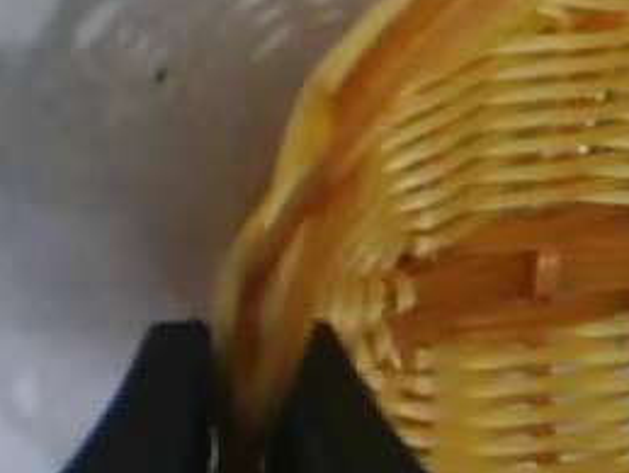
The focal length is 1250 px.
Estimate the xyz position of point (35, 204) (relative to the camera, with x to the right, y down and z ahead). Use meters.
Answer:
(-0.032, -0.004, 0.144)

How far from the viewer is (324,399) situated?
10.4 centimetres

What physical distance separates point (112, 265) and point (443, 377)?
0.141 ft

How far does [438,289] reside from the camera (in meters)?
0.154

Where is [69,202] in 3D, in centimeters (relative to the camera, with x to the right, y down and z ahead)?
(-2.9, -0.4, 14.5)

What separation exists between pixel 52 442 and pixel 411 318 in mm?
49

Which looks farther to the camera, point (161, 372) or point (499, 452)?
point (499, 452)

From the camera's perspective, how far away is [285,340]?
116 mm

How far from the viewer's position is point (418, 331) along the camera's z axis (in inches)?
6.07

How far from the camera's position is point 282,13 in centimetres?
14.4

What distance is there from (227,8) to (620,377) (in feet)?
0.236

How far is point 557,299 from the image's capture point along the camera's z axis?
0.528ft

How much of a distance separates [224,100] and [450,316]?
1.52 inches

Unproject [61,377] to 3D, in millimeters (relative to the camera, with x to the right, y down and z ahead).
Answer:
(-32, 18, 157)

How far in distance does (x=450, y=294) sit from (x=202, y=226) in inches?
1.23

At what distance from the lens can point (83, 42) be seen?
0.448 ft

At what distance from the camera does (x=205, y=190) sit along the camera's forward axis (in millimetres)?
150

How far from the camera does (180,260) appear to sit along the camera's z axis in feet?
0.502
